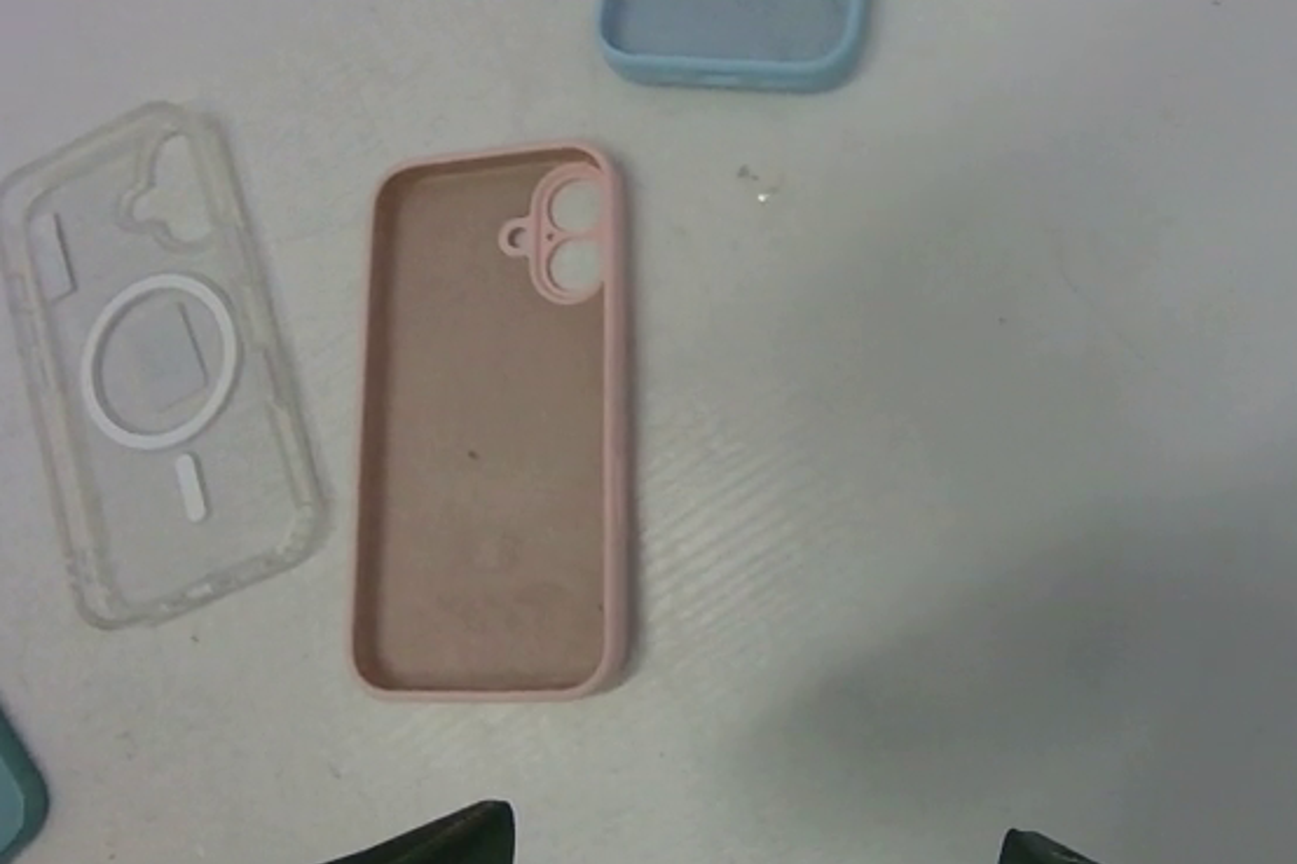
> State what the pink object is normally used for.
It is used to cover and protect a phone.
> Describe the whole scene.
Several phone cases lie on a pale, slightly marked surface. A clear one with a white ring is on the left, a pink one is beside it, and parts of a light-blue one and a teal object show at the top and lower-left edges. Two dark gripper tips are visible along the bottom, and the right side of the surface is mostly empty.
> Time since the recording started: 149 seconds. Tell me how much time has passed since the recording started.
149 seconds
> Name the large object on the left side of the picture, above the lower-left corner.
A clear phone case
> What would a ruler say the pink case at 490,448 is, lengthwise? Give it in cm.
14.3
